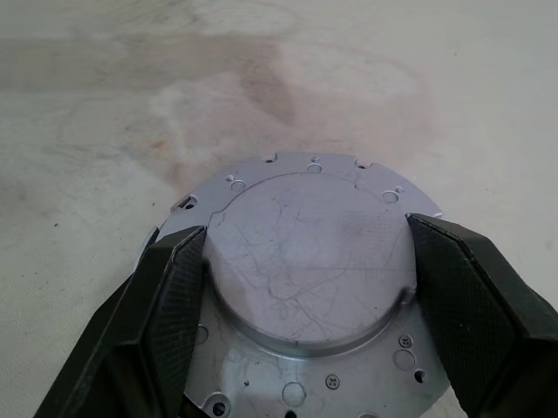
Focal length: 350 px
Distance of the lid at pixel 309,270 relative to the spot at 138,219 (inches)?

3.4

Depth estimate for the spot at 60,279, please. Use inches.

5.0

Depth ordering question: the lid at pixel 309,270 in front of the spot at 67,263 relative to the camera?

Yes.

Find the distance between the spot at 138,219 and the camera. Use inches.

5.8

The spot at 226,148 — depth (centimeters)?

17.7

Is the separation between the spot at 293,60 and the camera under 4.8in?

No.

